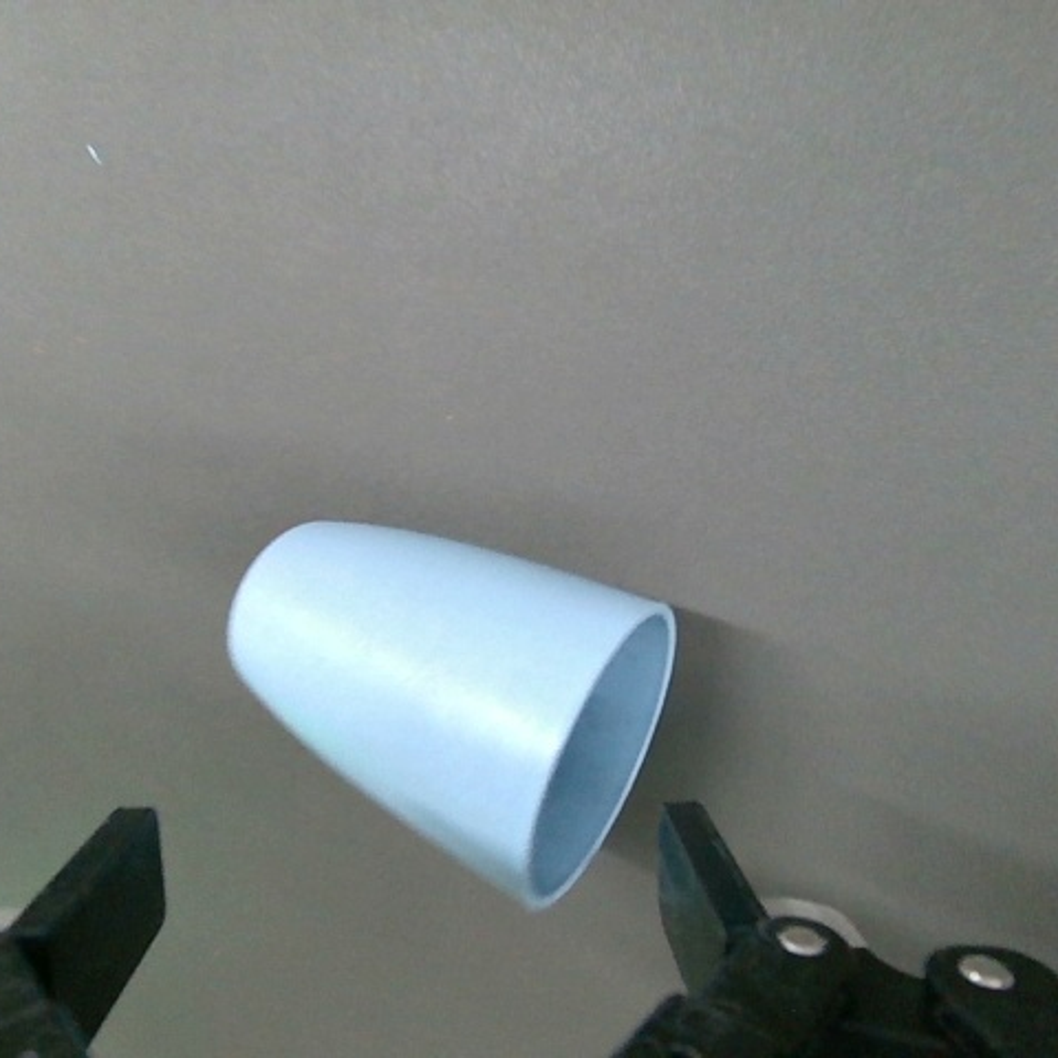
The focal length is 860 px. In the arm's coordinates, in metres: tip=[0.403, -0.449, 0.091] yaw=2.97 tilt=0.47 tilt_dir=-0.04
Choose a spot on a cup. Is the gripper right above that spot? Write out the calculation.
Cup: pixel (483, 688)
Going straight down, the gripper lands at: (462, 815)
Error right in the picture ≈ 0.002 m
Error up in the picture ≈ 0.027 m
Picture right, in the arm's axes = (cos(yaw), sin(yaw)) = (cos(2.97), sin(2.97)) = (-0.985, 0.171)
Picture up, in the arm's axes = (-sin(yaw), cos(yaw)) = (-0.171, -0.985)
Move = error right * picture right + error up * picture up = 0.002 * (-0.985, 0.171) + 0.027 * (-0.171, -0.985) = (-0.007, -0.026) m
Goal = tip + move = (0.403, -0.449) + (-0.007, -0.026) = (0.396, -0.475) m
Distance to move = sqrt((-0.007)^2 + (-0.026)^2) = 0.027 m
Lined up (within 0.02 m)? 0.027 >= 0.02, so no
